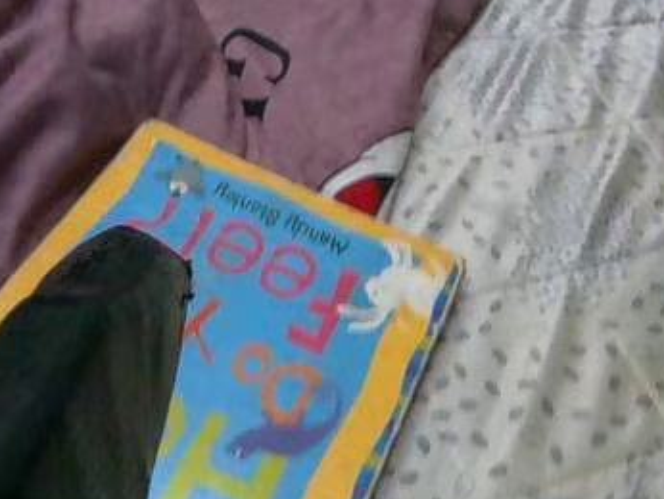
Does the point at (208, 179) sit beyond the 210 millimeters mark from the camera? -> Yes
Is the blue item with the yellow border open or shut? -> Shut
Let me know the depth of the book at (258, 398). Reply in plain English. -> Depth: 315 millimeters.
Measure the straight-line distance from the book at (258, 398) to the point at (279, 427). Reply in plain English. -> My estimate is 15 millimeters.
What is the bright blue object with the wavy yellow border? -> A children's book
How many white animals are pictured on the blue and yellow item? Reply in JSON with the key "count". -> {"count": 1}
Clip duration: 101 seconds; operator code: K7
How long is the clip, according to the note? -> The clip is 101 seconds long.
